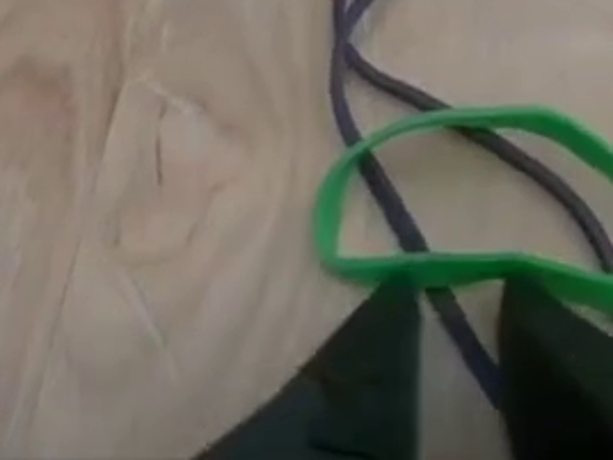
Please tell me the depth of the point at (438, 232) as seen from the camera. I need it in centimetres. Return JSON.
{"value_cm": 10.4}
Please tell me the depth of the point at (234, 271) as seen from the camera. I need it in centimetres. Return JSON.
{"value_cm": 10.6}
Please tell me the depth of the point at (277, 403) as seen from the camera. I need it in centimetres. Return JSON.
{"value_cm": 7.0}
